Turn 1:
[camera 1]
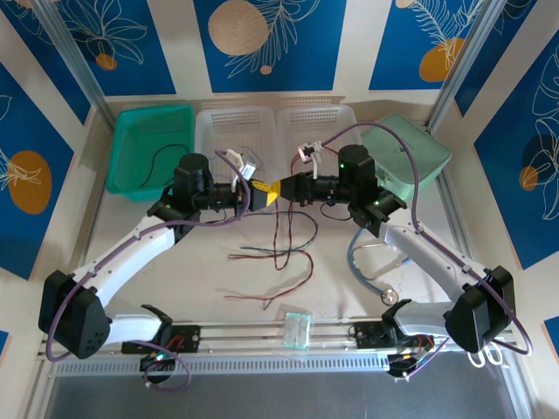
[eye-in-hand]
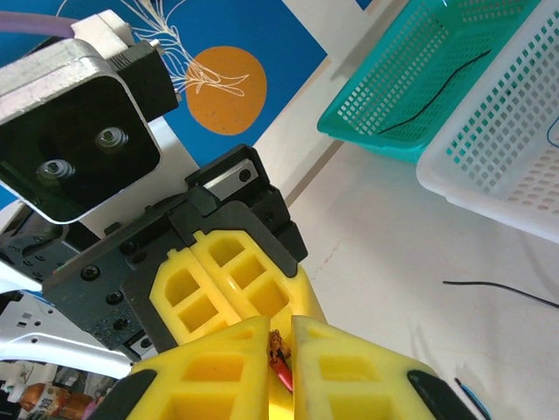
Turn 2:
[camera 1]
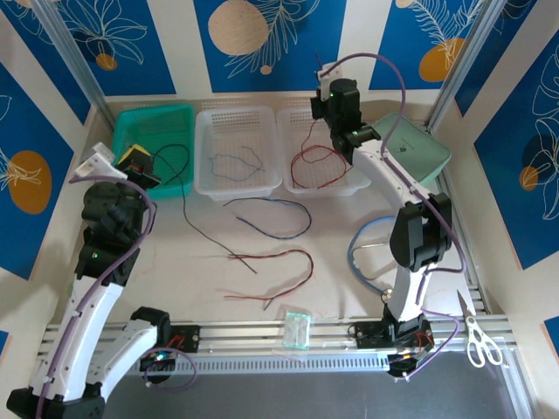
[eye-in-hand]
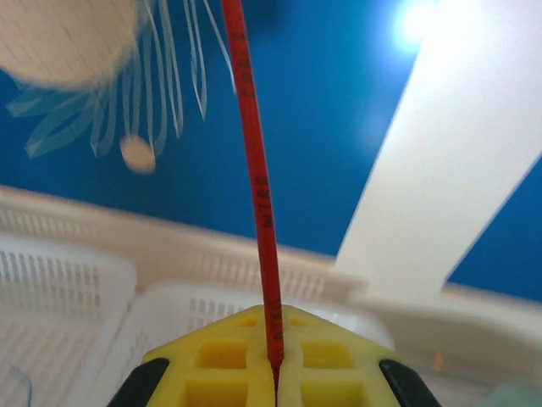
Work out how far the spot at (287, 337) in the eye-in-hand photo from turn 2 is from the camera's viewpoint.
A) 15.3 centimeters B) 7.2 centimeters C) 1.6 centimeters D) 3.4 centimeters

B) 7.2 centimeters

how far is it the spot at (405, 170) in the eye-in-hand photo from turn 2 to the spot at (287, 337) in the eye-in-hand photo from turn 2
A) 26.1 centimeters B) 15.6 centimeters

A) 26.1 centimeters

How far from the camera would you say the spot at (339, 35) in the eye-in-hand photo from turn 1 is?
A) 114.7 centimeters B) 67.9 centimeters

B) 67.9 centimeters

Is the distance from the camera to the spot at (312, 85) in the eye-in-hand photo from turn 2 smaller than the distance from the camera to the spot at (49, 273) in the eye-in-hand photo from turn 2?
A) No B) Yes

B) Yes

